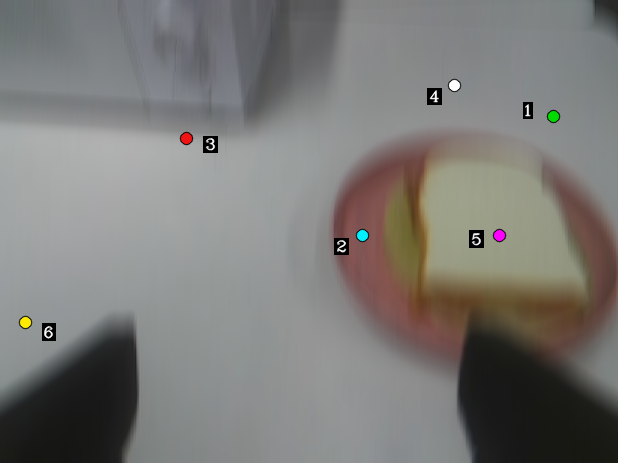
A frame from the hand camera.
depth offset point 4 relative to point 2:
148mm
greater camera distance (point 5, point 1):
point 1
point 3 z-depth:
538mm
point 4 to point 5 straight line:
261mm
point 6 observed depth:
406mm
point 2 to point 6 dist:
261mm
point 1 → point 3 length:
366mm
